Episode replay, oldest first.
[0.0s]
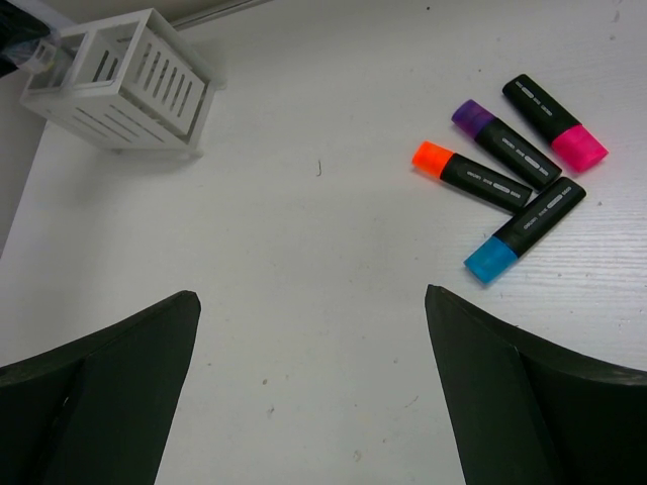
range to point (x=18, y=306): 57.8 cm
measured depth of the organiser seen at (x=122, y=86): 40.1 cm
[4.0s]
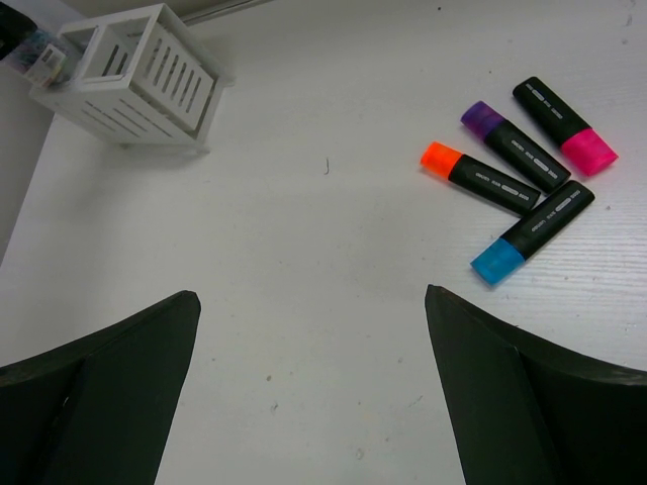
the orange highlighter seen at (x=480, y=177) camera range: 34.0 cm
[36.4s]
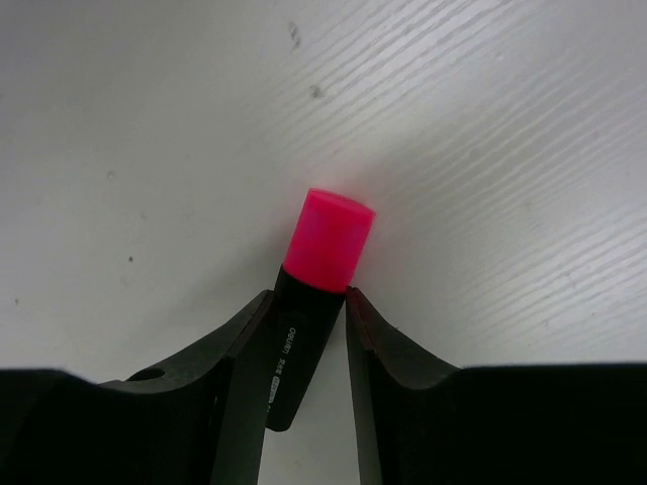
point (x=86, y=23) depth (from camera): 15.2 cm
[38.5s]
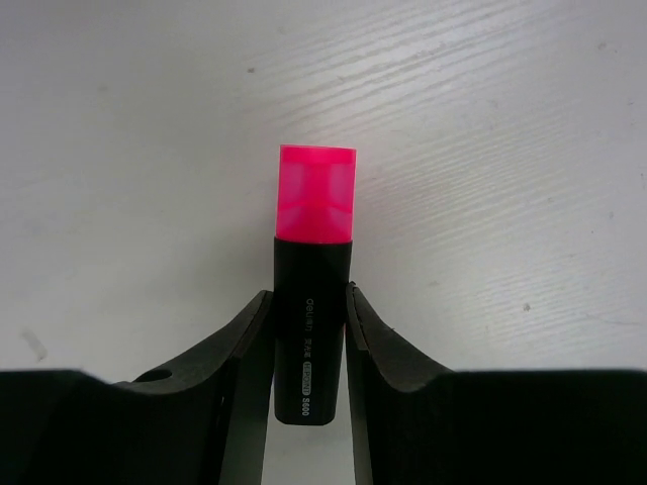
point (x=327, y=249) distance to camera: 13.6 cm
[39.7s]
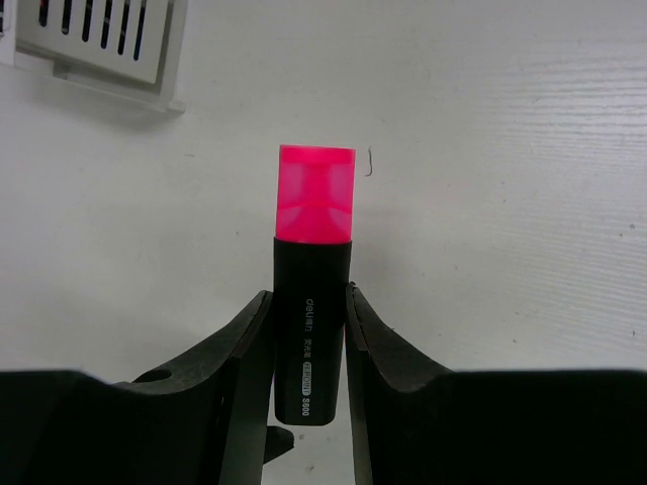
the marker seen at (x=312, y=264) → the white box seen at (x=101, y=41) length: 24.1 cm
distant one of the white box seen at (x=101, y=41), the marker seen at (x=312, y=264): the white box
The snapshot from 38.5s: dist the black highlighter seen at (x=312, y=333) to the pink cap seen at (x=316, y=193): 5.0 cm
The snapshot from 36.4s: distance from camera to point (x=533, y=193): 14.3 cm
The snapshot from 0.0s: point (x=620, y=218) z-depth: 29.9 cm
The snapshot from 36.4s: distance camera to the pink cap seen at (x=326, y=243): 13.7 cm
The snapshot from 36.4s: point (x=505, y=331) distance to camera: 15.8 cm
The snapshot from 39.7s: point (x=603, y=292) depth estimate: 22.2 cm
